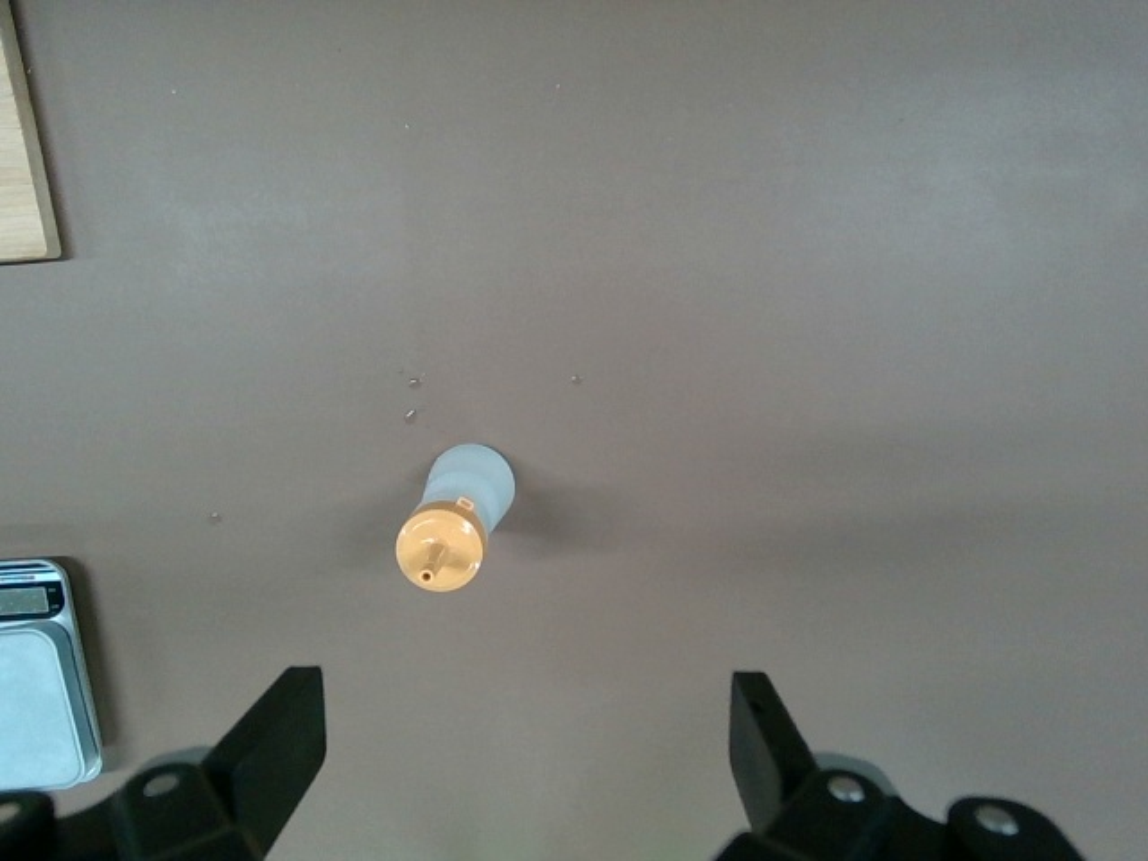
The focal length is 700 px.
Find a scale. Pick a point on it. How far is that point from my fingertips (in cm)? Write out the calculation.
Where the fingertips would meet: at (532, 686), depth ≈ 16.4 cm
Scale: at (49, 734), depth ≈ 57.5 cm
Forward = object depth - fingertip depth = 57.5 - 16.4 = 41.1 cm
Right of the fingertips ≈ -43.1 cm
Down from the fingertips ≈ 19.2 cm
Straight-line distance = √(forward² + right² + down²) = √(41.1² + (-43.1)² + 19.2²) = 62.6 cm
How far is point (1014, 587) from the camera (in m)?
0.598
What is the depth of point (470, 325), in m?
0.553
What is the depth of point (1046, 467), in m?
0.579
